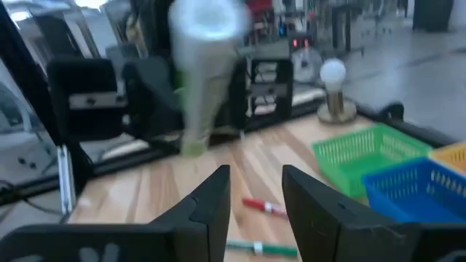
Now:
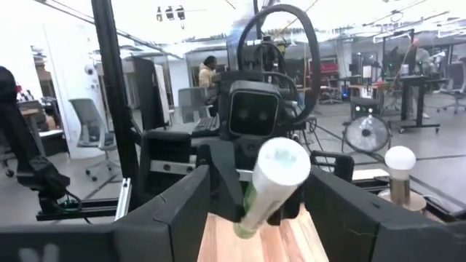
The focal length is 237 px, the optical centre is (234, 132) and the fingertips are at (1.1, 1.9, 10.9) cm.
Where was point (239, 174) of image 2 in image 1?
[175, 90]
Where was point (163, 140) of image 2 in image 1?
[76, 66]
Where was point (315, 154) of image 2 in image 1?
[257, 61]
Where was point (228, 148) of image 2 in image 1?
[157, 63]
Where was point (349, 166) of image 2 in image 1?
[289, 69]
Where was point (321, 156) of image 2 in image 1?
[263, 61]
